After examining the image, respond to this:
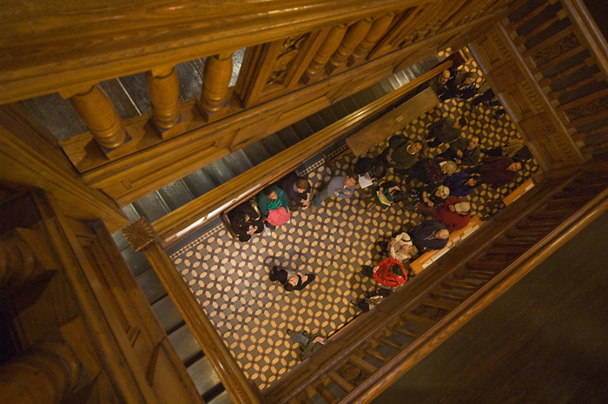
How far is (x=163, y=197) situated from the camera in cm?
303

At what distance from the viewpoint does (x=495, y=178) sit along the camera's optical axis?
5305 mm

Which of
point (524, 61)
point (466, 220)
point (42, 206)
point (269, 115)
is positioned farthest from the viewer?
point (466, 220)

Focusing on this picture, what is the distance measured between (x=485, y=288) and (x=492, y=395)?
4.14ft

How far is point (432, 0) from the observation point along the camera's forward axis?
61.4 inches

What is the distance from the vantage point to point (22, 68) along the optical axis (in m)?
0.73

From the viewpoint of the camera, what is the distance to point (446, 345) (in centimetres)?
312

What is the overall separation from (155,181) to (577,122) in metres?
5.21

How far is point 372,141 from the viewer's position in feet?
15.1

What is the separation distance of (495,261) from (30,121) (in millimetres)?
4173

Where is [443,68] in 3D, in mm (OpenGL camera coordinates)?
(2728, 2618, -5527)

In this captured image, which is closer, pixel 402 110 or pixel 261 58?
pixel 261 58

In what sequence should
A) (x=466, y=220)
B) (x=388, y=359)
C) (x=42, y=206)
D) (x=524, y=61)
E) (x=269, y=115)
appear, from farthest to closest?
(x=466, y=220) → (x=524, y=61) → (x=388, y=359) → (x=269, y=115) → (x=42, y=206)

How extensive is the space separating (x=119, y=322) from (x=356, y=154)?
3846 millimetres

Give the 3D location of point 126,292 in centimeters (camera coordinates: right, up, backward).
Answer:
(-113, -57, -180)

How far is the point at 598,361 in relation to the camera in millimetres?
2934

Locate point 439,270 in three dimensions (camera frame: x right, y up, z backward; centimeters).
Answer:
(194, -98, -404)

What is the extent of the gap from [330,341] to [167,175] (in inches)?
131

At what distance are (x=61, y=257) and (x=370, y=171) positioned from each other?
15.7ft

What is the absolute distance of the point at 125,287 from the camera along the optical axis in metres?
1.83

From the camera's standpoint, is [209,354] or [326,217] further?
[326,217]

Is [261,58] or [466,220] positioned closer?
[261,58]

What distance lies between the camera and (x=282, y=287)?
188 inches
